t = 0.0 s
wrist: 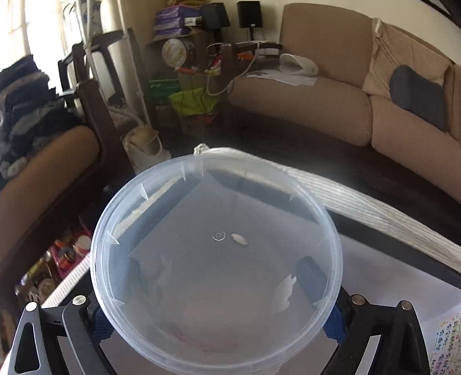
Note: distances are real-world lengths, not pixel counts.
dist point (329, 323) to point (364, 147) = 28.6 inches
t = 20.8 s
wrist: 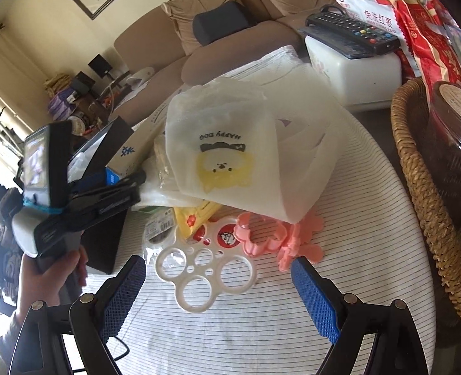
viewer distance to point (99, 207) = 6.1 inches
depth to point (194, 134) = 7.9 inches
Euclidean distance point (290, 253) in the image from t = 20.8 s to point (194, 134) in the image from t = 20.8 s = 5.8 inches
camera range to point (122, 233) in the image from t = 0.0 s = 3.4 inches
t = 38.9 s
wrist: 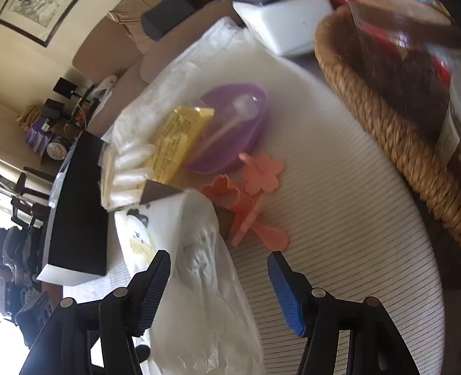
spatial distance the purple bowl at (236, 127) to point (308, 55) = 6.3 inches
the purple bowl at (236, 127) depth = 8.7 inches
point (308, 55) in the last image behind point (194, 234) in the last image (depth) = 3.2 inches
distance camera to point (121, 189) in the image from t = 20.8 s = 7.2 inches
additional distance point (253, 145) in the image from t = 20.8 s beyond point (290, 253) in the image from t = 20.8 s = 1.3 inches
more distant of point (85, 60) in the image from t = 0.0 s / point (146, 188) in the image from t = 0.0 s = point (85, 60) in the image from t = 0.0 s
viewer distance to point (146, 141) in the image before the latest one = 10.6 inches
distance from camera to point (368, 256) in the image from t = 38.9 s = 4.5 inches
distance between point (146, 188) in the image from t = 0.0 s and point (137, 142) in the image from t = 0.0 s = 35.9 inches
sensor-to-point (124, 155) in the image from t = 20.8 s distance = 9.6 inches
